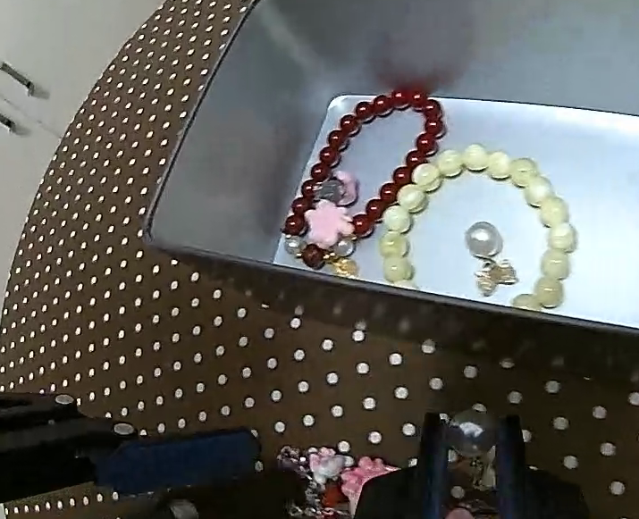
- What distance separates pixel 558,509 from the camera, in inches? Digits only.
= 3.1
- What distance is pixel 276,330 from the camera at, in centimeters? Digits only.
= 19.8
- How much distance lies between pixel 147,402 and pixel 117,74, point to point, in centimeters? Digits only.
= 21.1
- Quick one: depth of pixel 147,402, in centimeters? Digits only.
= 21.9
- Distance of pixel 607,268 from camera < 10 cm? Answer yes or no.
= No
